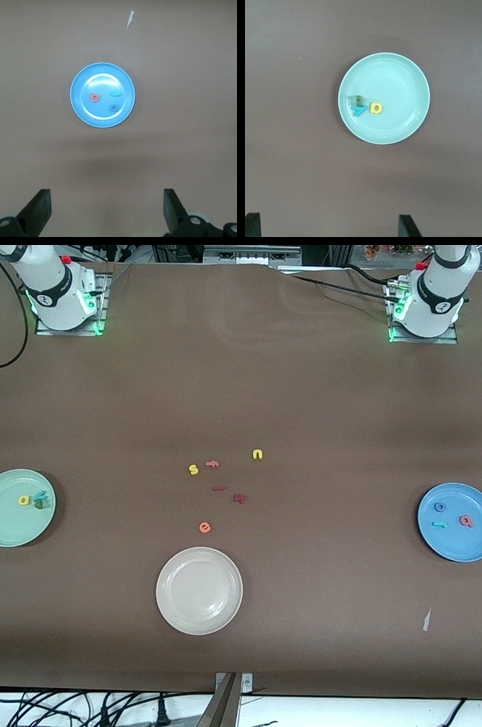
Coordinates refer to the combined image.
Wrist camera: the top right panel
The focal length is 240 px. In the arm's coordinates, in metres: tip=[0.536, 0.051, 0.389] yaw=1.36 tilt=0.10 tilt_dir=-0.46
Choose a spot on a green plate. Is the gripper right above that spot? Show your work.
Green plate: at (394, 78)
Going straight down, the gripper lands at: (345, 123)
Gap right in the image ~ 0.110 m
Gap up in the image ~ 0.101 m
Image right, in the arm's axes = (cos(yaw), sin(yaw)) = (cos(1.36), sin(1.36)) = (0.209, 0.978)
Image up, in the arm's axes = (-sin(yaw), cos(yaw)) = (-0.978, 0.209)
Move = gap right * image right + gap up * image up = 0.110 * (0.209, 0.978) + 0.101 * (-0.978, 0.209) = (-0.076, 0.129) m
Goal = tip + move = (0.536, 0.051) + (-0.076, 0.129) = (0.460, 0.180) m
Distance to move = sqrt((-0.076)**2 + 0.129**2) = 0.150 m
Lined up (within 0.02 m)? 0.150 >= 0.02, so no
